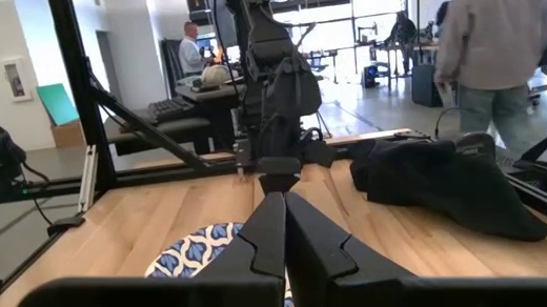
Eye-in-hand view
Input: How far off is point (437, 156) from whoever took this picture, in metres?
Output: ~0.545 metres.
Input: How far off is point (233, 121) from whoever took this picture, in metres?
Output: ~1.106 metres.
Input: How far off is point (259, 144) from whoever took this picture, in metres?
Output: ~0.513 metres.
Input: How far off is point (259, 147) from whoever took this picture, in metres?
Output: ~0.514 metres.
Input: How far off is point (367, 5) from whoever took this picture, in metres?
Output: ~5.010 metres.
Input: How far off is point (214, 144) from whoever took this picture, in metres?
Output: ~1.126 metres.
